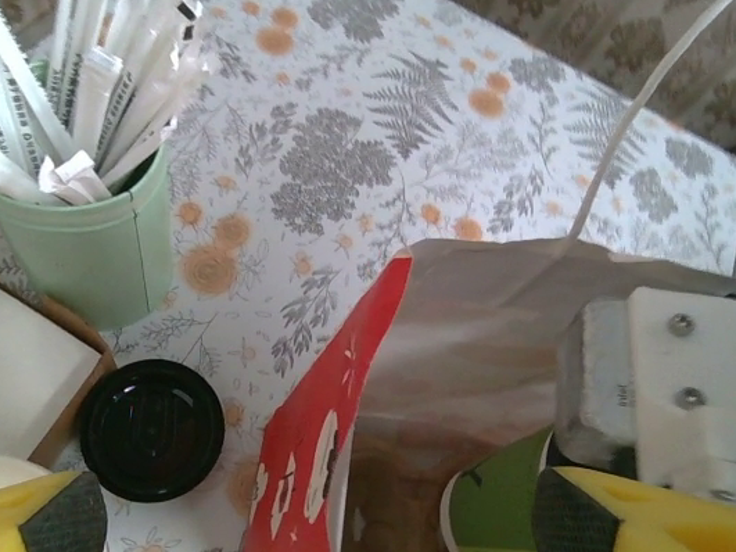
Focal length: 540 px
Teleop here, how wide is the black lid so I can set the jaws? roughly 8.8 centimeters
